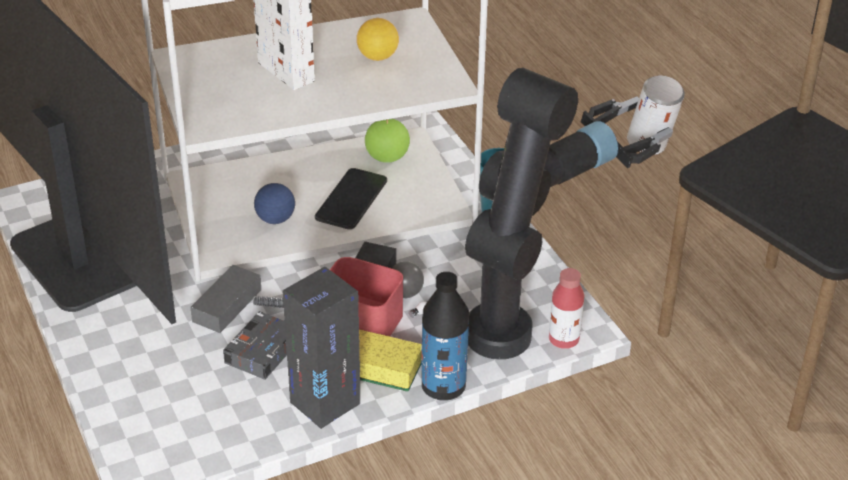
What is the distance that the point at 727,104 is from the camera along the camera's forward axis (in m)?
4.130

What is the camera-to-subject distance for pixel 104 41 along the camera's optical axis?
14.259 feet

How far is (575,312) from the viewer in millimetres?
2147

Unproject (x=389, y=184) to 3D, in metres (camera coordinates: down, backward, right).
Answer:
(-0.093, -2.471, -0.058)

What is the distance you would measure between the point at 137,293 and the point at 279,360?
0.277 m

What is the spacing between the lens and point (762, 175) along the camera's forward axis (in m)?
3.112

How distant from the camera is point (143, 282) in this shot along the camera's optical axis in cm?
212.4

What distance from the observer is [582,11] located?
14.796ft

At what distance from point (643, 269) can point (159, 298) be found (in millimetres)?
1743

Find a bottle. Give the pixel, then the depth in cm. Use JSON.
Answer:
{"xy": [566, 310], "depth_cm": 214.3}

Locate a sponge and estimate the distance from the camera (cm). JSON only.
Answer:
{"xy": [388, 360], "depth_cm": 211.7}

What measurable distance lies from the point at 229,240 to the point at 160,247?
1.156ft

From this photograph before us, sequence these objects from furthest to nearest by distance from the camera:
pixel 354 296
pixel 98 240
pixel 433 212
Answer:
pixel 433 212 → pixel 98 240 → pixel 354 296

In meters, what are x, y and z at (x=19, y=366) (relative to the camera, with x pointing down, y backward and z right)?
(0.283, -3.297, -0.905)

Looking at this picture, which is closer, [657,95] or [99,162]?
[99,162]

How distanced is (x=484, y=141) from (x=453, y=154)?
56.16 inches

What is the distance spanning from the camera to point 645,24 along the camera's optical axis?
4.455 meters

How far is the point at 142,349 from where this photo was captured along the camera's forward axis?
7.150 ft

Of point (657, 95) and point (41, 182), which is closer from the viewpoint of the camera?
point (657, 95)
